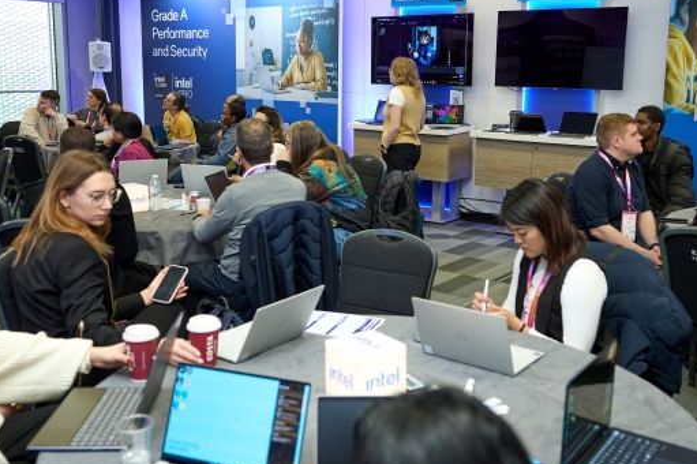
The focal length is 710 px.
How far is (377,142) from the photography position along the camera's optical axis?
800 cm

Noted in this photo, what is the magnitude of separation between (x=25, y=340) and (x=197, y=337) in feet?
1.73

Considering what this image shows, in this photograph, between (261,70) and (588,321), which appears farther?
(261,70)

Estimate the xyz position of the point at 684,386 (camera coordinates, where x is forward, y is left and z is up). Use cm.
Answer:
(377, -177, -81)

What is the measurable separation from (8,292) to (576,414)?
197cm

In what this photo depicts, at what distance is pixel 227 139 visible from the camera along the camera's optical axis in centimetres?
634

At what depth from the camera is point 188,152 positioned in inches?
291

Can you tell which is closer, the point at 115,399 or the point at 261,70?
the point at 115,399

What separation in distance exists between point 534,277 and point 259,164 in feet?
5.96

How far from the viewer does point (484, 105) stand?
7728 millimetres

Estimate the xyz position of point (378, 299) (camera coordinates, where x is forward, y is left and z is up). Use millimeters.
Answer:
(3121, -132, -291)

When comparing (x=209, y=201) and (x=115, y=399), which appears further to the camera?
(x=209, y=201)

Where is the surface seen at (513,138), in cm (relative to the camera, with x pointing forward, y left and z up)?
(709, -166, 94)

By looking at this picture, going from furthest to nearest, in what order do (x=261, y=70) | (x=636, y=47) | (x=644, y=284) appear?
(x=261, y=70) > (x=636, y=47) > (x=644, y=284)

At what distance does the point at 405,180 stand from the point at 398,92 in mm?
2843

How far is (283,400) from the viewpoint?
150 cm

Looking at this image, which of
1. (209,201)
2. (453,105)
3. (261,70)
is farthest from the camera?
(261,70)

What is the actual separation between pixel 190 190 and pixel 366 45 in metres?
4.36

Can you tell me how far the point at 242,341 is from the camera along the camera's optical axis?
236cm

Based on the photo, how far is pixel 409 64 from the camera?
7.17 metres

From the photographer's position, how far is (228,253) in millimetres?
3824

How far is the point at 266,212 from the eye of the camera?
3.31 m

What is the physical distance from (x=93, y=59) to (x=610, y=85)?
796 cm
